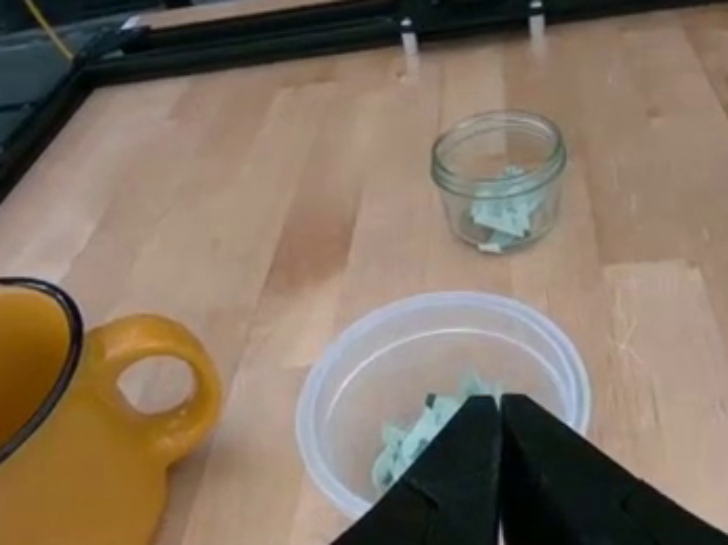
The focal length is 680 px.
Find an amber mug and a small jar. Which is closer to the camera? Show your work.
Amber mug: pixel (3, 409), depth ~ 29.0 cm
Small jar: pixel (498, 156), depth ~ 38.7 cm
Comparison: 29.0 < 38.7
Closer: amber mug
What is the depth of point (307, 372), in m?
0.339
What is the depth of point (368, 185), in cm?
44.7
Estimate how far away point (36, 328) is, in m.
0.268
